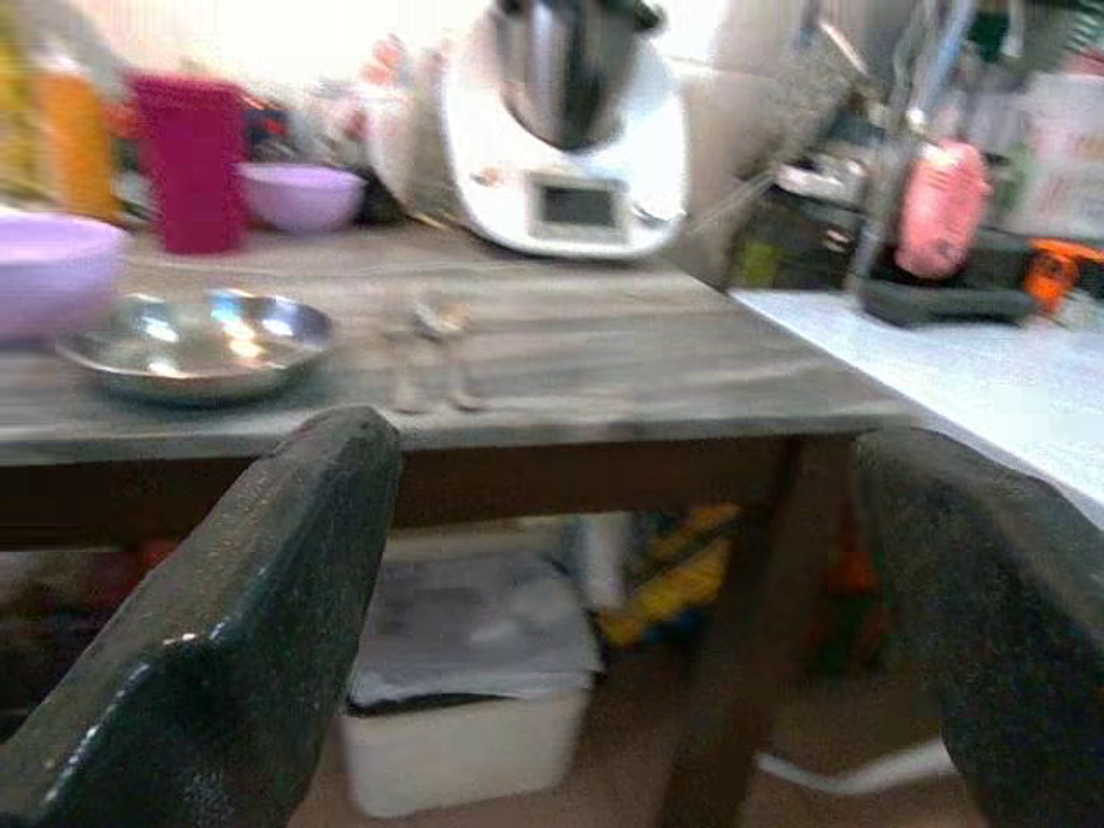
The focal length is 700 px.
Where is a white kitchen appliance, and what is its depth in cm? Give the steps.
Pixel: (564, 119)
Endpoints: (444, 129), (685, 129)
Size in pixels = 685 - 444 = 241 px
True size: about 29.6 cm
Depth = focal length * true size / size in pixels = 700 * 29.6 / 241 = 86.0 cm
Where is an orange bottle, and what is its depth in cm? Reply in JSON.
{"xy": [78, 163], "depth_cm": 68.1}
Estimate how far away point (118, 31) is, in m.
0.864
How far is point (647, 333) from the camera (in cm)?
61.2
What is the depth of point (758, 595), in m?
0.598
